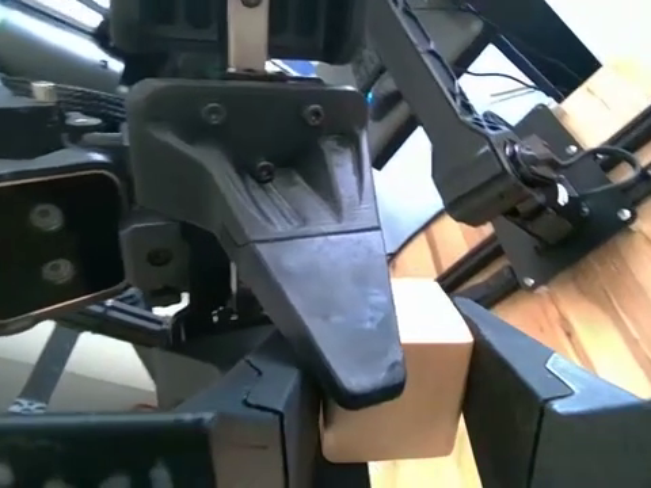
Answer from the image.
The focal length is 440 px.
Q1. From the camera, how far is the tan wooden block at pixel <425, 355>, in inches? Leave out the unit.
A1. 3.2

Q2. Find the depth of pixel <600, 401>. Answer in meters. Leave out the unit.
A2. 0.059

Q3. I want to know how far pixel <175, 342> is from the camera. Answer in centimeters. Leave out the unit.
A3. 13.3

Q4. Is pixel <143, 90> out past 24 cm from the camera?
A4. No.

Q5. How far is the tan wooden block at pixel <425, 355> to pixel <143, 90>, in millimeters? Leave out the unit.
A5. 83

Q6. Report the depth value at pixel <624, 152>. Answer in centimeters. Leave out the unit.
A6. 39.2

